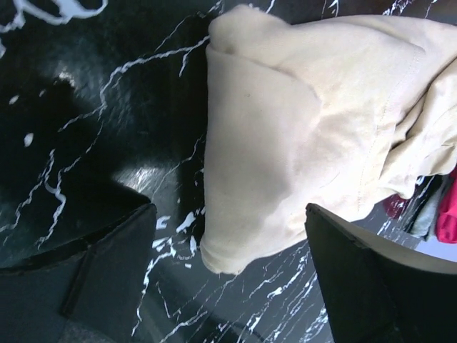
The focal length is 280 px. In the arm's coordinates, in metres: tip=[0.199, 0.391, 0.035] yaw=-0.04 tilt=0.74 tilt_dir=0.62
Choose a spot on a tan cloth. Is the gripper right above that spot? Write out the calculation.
Tan cloth: pixel (332, 111)
Going straight down, the gripper lands at: (228, 211)
Error right in the picture ≈ 0.085 m
Error up in the picture ≈ 0.040 m
Picture right, in the arm's axes = (cos(yaw), sin(yaw)) = (cos(-0.04), sin(-0.04)) = (0.999, -0.040)
Picture up, in the arm's axes = (-sin(yaw), cos(yaw)) = (0.040, 0.999)
Move = error right × picture right + error up × picture up = 0.085 × (0.999, -0.040) + 0.040 × (0.040, 0.999) = (0.087, 0.037) m
New position = tip + move = (0.199, 0.391) + (0.087, 0.037) = (0.286, 0.428) m
Length of the move = √(0.087² + 0.037²) = 0.095 m
Lined up (within 0.02 m)? 0.095 ≥ 0.02, so no
